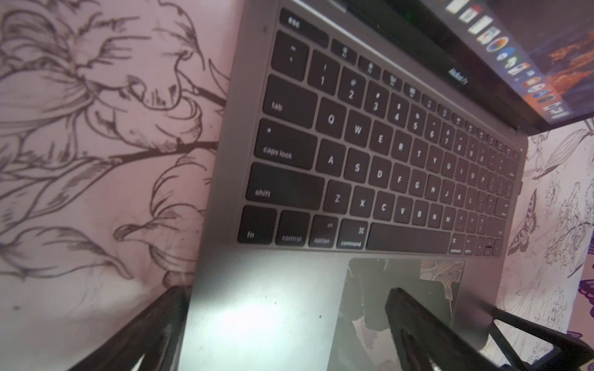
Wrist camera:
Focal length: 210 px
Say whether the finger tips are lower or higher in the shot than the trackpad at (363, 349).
higher
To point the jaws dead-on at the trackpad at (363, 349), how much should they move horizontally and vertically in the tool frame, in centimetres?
right by 5.3 centimetres, down by 7.3 centimetres
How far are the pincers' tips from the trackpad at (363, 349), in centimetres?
9.1 centimetres
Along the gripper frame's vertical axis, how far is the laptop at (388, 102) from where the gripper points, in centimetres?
up by 7.2 centimetres
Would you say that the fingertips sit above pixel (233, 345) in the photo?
yes
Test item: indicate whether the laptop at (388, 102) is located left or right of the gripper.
right
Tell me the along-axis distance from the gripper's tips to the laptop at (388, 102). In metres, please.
0.065 metres
